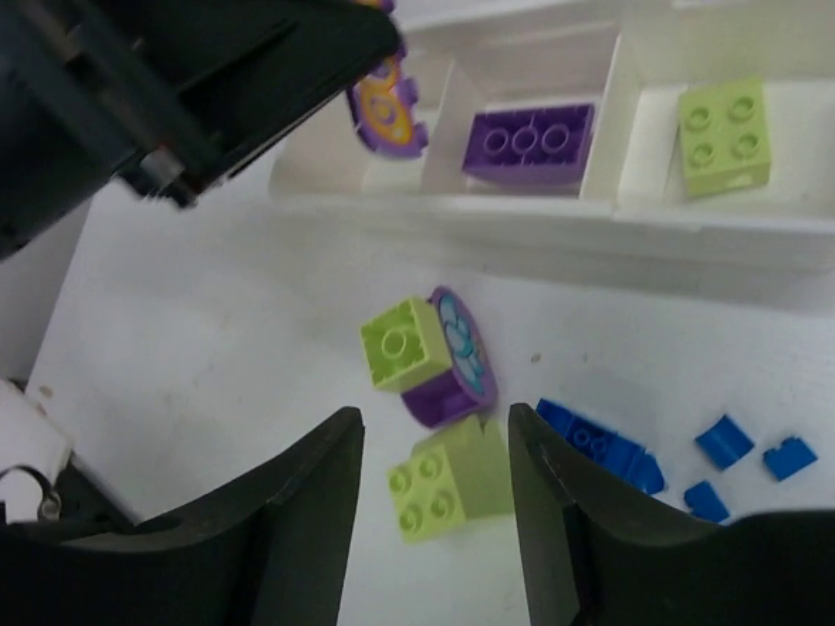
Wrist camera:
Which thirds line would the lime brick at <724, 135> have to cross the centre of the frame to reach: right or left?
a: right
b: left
b: left
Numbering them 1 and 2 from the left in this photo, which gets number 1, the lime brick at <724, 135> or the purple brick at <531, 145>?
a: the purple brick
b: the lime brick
a: the purple brick
